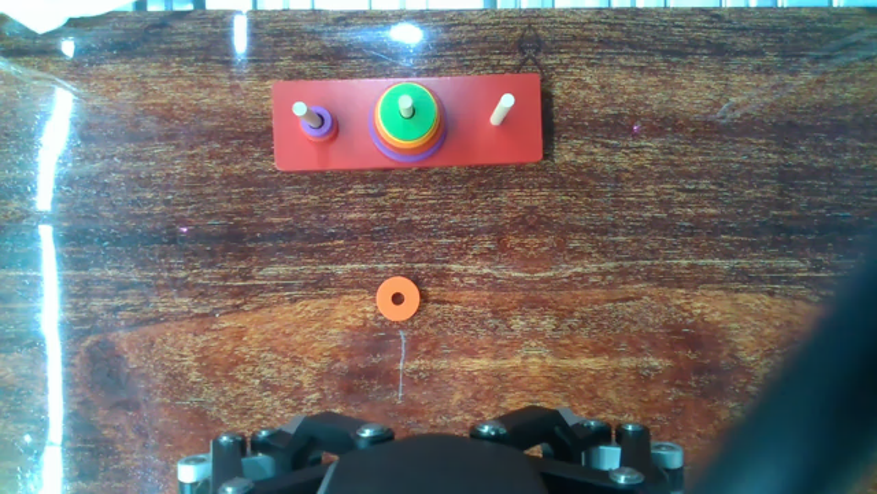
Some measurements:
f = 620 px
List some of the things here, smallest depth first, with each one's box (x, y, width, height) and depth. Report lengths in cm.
green ring: [378, 82, 59, 59], 37.1 cm
orange ring: [374, 113, 69, 37], 37.8 cm
purple ring: [300, 106, 34, 33], 38.7 cm
red wooden peg board: [273, 74, 270, 98], 40.4 cm
orange ring: [377, 276, 44, 45], 40.8 cm

